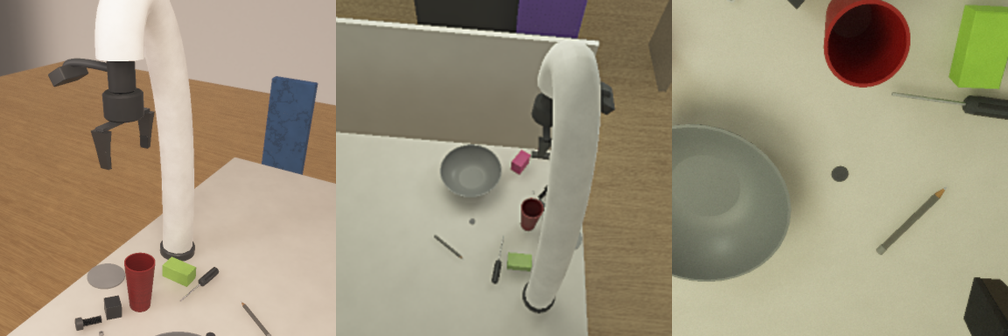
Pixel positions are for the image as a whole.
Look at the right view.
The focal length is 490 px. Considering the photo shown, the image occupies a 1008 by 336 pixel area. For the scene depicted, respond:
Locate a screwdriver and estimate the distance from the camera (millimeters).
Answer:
(982, 106), 520 millimeters

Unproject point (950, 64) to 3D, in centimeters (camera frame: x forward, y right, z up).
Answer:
(51.6, 10.8, 10.3)

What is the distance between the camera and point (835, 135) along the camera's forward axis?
53.9 cm

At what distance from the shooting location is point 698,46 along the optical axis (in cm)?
48.0

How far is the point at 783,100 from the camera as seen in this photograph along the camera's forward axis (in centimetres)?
51.5

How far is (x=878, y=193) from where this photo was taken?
0.578 meters

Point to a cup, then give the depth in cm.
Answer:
(864, 39), 47.3 cm

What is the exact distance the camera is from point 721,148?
524 mm

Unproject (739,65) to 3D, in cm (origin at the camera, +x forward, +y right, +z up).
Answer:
(49.3, -10.2, 10.3)

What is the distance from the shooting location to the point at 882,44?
43.6cm

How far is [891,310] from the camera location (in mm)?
667

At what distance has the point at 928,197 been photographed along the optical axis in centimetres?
58.8

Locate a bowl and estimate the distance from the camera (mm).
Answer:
[698,203], 556 mm
